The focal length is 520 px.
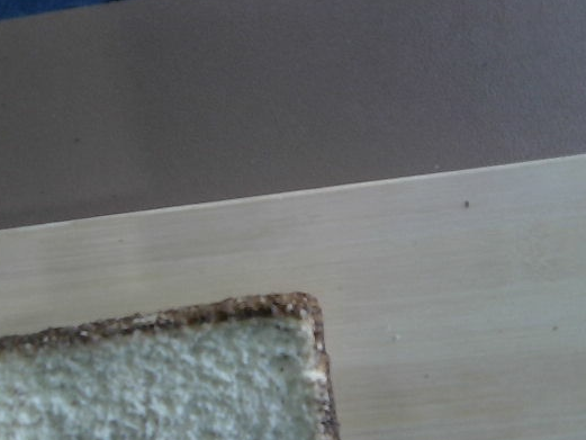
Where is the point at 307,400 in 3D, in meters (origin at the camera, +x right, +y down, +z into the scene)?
(0.004, 0.050, 0.145)

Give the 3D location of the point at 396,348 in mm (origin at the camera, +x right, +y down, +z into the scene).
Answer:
(31, 38, 156)

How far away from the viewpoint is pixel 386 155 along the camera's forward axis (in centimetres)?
17.1

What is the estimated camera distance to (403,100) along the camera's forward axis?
171 millimetres

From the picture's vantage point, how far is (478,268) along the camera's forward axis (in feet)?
0.512

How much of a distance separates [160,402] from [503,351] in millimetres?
101

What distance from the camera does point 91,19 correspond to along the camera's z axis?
6.90 inches

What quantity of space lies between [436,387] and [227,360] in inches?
2.46

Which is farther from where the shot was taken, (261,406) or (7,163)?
(7,163)

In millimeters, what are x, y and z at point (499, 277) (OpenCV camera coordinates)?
(61, 17, 156)

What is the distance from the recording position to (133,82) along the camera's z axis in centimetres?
17.4

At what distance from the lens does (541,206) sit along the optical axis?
0.156 metres

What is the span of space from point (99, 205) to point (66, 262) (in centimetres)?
2.3

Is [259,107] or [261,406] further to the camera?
[259,107]

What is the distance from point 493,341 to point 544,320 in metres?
0.016

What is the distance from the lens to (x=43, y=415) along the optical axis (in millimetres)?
147

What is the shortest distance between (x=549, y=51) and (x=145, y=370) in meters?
0.158

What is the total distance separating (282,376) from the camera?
0.476 ft

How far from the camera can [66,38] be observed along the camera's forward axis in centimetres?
17.6

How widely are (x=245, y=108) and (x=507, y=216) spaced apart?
0.089 meters

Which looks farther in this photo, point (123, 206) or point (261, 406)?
point (123, 206)
